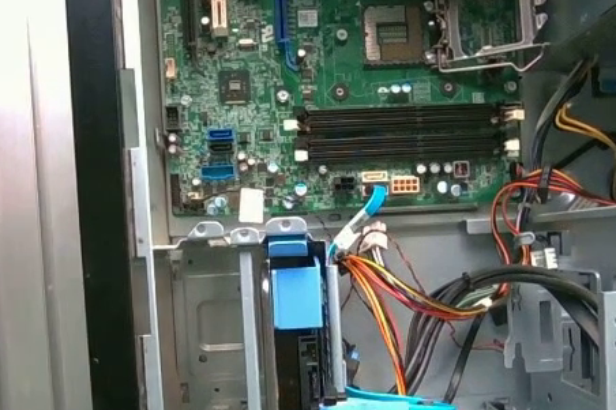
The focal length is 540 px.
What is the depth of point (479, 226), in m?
0.382
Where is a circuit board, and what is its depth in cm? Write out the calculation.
Location: (331, 41)
Opposite edges: (164, 72), (513, 72)
Apparent size = 513 - 164 = 349 px
Actual size ≈ 24.0 cm
Distance from the camera = focal length × actual size / apparent size = 540 × 24.0 / 349 = 37.1 cm
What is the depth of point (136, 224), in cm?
22.0
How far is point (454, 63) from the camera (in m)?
0.370
